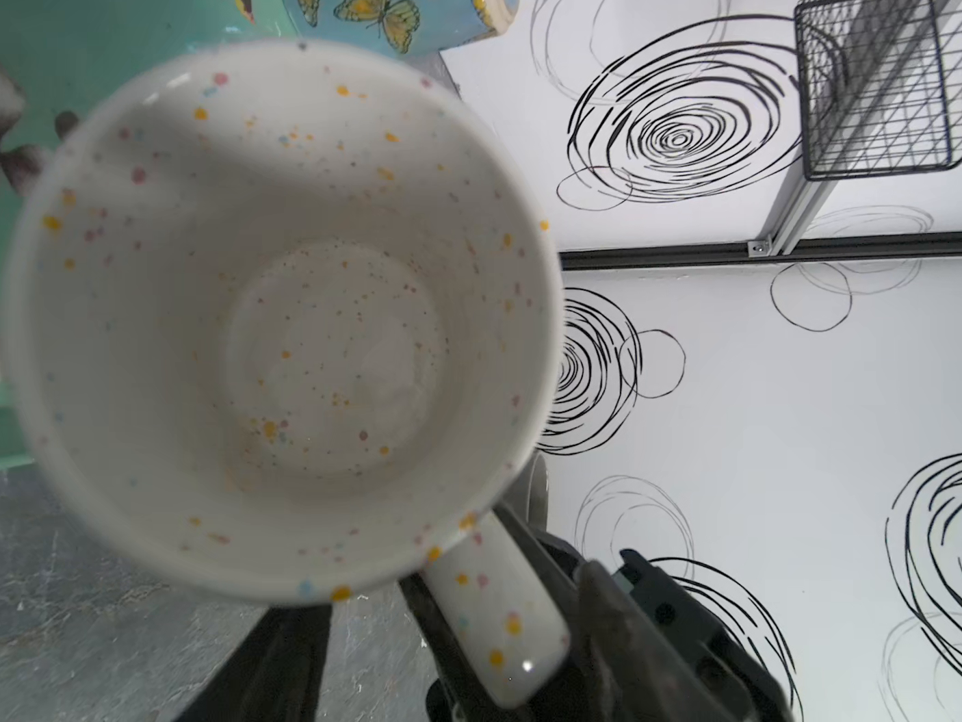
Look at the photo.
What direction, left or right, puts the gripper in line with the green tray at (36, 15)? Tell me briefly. Left.
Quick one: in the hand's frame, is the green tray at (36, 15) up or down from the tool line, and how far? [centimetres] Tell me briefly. Move 10 cm up.
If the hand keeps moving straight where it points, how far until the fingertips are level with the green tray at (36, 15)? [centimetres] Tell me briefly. About 11 cm along the axis.
